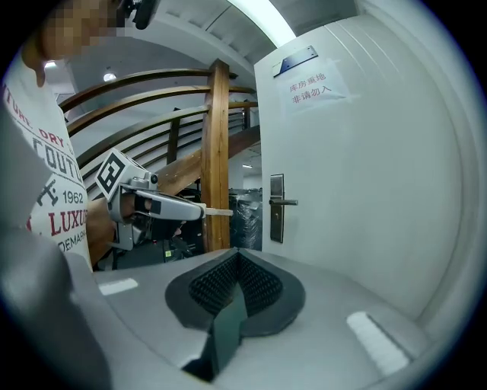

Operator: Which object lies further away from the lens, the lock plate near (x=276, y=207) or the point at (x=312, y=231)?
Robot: lock plate near (x=276, y=207)
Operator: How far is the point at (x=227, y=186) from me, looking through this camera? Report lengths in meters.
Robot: 0.866
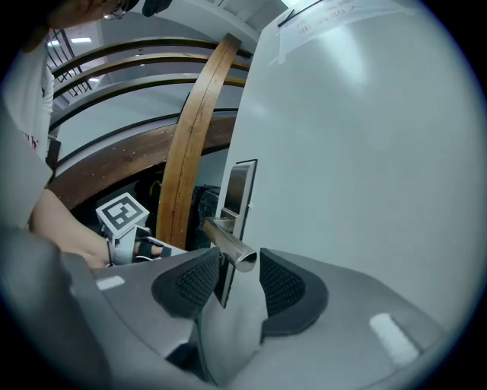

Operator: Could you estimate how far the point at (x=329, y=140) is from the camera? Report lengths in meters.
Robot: 0.107
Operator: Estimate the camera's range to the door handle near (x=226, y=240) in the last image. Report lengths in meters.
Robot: 0.130
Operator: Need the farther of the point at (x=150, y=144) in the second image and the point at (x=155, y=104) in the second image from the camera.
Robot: point at (x=155, y=104) in the second image
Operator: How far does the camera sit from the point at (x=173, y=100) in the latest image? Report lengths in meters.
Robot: 1.526
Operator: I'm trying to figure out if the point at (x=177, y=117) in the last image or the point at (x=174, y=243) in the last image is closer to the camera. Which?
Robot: point at (x=174, y=243) in the last image
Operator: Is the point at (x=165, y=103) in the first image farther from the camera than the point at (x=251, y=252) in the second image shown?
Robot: yes
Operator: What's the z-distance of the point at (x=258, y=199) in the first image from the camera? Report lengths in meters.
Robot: 1.345
